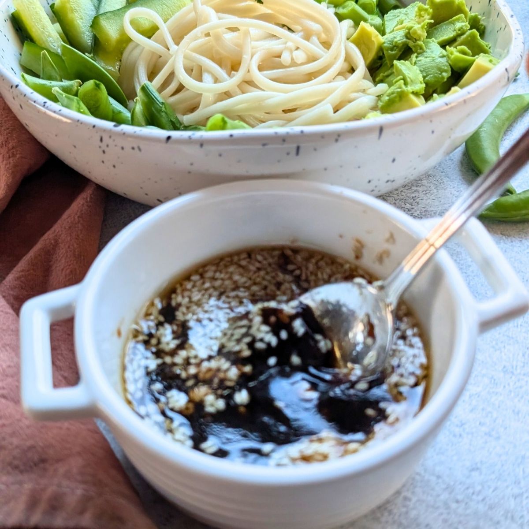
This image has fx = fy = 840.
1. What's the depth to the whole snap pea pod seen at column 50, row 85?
About 33.0 cm from the camera.
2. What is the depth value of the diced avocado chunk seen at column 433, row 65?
Roughly 34.8 cm from the viewpoint.
